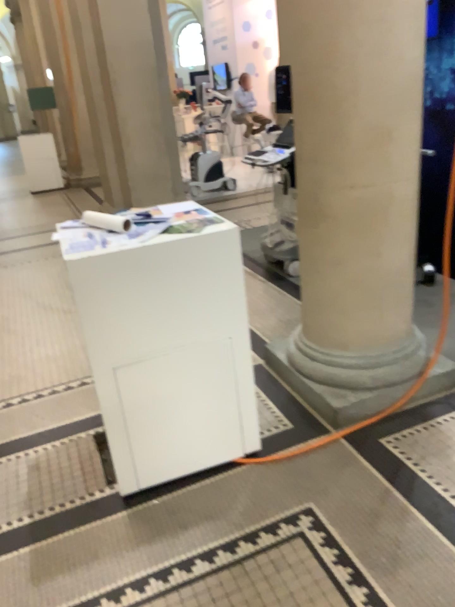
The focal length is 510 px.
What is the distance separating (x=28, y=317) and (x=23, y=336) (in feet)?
1.14

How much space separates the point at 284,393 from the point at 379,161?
1.19 meters

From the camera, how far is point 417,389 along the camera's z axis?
2412 mm

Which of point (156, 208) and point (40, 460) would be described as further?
point (40, 460)

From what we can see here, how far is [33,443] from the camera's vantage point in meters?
2.40

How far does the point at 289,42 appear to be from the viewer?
2.02 meters

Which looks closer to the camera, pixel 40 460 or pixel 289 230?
pixel 40 460

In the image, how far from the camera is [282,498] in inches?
75.9

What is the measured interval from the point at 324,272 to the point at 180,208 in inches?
27.6

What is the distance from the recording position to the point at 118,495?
2.02 meters

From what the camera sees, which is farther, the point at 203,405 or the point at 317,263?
the point at 317,263

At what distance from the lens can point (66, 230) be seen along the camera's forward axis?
204 centimetres

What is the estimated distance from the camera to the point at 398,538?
171cm

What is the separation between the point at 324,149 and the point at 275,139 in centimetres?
204

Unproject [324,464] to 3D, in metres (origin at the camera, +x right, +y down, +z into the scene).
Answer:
(0.39, 0.66, 2.07)

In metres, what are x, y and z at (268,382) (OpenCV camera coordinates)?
(0.20, 0.42, 2.66)

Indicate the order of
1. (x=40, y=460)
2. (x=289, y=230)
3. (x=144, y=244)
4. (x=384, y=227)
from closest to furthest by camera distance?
(x=144, y=244)
(x=384, y=227)
(x=40, y=460)
(x=289, y=230)

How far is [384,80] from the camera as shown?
190cm

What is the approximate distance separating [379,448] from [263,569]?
0.75m

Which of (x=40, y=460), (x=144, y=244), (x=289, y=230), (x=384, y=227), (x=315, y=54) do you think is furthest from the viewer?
(x=289, y=230)

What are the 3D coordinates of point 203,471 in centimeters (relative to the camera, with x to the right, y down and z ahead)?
(-10, 70, 209)

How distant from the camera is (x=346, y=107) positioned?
195 cm

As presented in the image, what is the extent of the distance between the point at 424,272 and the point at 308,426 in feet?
6.14
